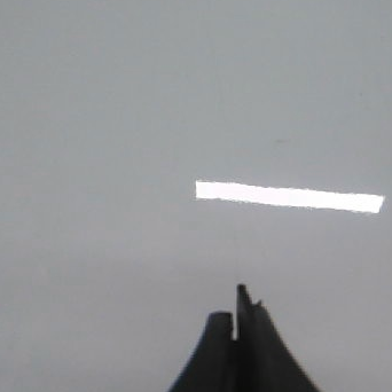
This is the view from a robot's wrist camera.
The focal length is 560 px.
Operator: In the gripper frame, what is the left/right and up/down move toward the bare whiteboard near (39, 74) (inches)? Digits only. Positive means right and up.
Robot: (-4.6, 0.9)
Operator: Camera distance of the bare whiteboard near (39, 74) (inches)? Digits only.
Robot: 13.0
